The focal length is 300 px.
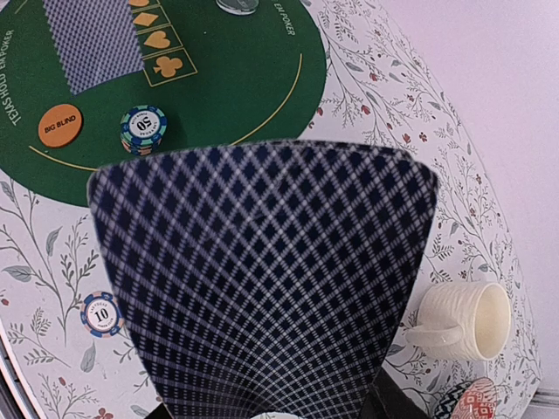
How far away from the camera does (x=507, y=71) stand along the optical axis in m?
0.349

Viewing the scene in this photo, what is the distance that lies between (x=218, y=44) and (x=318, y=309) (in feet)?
1.155

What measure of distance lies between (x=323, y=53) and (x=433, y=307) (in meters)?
0.359

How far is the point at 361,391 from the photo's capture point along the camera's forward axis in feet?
0.217

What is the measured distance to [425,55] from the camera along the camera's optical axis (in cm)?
47.0

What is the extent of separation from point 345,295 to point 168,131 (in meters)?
0.265

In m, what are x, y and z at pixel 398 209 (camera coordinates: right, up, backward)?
(0.020, 0.000, -0.049)

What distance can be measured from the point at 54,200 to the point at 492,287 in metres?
0.459

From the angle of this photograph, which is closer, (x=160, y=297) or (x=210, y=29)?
(x=160, y=297)

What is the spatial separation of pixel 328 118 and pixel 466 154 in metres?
0.281

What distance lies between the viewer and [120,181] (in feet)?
0.123

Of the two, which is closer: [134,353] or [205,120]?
[134,353]

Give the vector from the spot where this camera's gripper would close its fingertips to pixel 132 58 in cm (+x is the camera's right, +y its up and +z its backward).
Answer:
(-11.0, 16.1, -8.7)

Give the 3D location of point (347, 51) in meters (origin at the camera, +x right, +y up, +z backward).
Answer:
(0.099, 0.236, -0.398)

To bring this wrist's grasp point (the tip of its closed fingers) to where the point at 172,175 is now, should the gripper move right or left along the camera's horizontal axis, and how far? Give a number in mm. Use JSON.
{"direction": "left", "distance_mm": 17}

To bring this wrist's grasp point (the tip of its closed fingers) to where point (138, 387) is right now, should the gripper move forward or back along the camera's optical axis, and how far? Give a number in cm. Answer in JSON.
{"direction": "forward", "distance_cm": 11.0}

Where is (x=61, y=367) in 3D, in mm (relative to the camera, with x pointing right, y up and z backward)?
(-190, -139, -182)

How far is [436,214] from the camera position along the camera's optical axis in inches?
14.65

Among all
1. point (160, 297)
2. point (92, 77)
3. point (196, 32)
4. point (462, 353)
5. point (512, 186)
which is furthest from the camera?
point (512, 186)

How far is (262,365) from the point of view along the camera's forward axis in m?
0.064

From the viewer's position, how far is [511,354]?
0.375 m

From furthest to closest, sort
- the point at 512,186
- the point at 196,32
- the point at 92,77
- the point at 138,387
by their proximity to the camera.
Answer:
the point at 512,186 > the point at 196,32 > the point at 138,387 > the point at 92,77

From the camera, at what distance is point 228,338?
0.183 ft

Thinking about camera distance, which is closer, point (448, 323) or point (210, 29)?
point (448, 323)

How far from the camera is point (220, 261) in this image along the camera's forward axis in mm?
48

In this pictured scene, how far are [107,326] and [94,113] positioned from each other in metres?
0.202

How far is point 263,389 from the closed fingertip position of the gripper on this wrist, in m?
0.025
